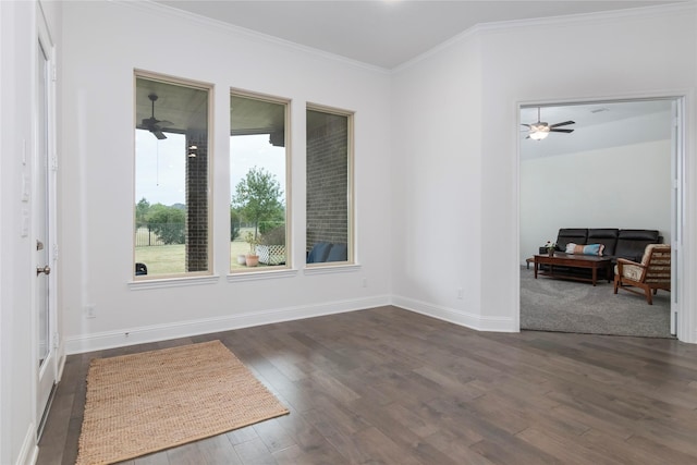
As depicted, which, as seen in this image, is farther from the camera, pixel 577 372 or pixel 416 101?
pixel 416 101

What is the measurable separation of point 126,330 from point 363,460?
2.68 m

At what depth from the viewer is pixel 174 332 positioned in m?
3.72

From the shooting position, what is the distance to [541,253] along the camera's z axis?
8883 mm

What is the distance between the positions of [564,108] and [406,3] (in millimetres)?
4881

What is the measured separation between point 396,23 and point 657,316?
15.0 ft

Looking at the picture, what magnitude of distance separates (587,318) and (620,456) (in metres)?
3.21

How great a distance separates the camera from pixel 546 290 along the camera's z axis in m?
6.62

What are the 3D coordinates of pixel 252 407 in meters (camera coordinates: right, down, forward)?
(-0.58, 1.06, 2.34)

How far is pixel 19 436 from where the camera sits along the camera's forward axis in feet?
5.29

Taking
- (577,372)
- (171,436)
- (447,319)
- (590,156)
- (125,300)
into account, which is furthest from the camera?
(590,156)

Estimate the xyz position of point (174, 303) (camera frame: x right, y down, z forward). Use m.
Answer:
(-1.69, 0.69, 3.74)

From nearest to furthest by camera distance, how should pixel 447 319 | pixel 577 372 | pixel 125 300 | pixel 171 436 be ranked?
pixel 171 436
pixel 577 372
pixel 125 300
pixel 447 319

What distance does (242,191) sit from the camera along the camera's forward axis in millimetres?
4254

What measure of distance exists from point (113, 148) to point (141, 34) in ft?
3.61

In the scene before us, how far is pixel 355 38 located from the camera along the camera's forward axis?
14.1ft

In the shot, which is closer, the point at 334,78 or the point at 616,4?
the point at 616,4

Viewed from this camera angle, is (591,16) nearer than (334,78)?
Yes

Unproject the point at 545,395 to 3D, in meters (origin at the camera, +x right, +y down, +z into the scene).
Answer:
(1.27, 1.06, 2.49)

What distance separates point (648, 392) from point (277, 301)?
334cm

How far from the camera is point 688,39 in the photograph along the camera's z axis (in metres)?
3.59

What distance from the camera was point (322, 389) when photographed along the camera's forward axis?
260 centimetres

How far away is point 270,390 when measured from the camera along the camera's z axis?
8.51ft
